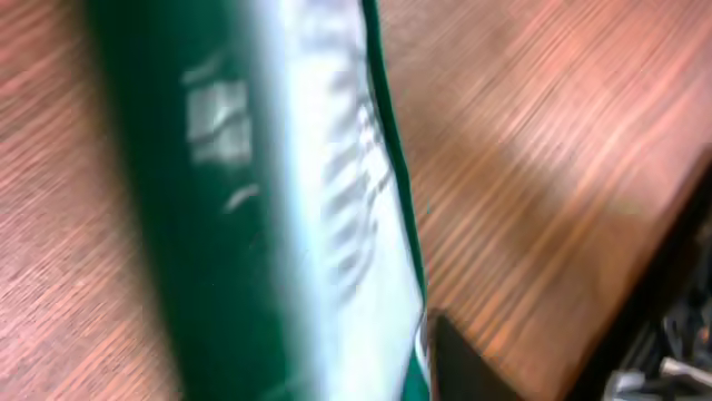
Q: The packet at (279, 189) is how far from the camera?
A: 154 mm
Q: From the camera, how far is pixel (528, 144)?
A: 212 mm
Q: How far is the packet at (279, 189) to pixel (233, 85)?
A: 45 mm
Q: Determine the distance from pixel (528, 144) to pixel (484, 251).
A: 69 mm
